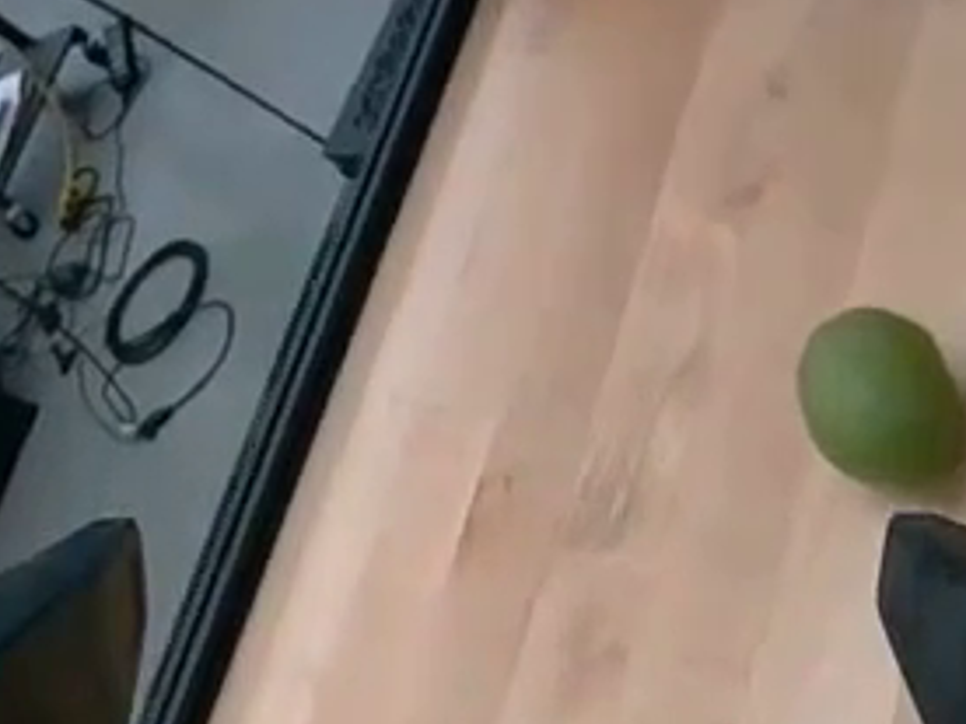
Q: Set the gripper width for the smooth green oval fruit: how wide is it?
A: Roughly 4.4 cm
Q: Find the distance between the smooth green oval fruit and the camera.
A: Roughly 34.0 cm
